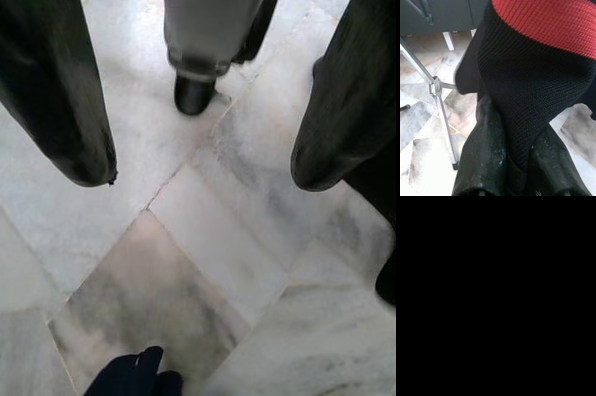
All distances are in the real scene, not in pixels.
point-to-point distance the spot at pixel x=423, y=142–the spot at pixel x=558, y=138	85.4 cm
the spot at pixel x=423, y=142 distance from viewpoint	79.3 cm
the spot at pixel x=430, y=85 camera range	58.2 cm
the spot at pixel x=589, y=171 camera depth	65.7 cm
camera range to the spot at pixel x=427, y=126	83.7 cm
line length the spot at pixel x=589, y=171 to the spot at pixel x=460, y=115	64.0 cm
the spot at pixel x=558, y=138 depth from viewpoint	6.0 cm
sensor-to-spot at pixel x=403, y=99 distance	94.3 cm
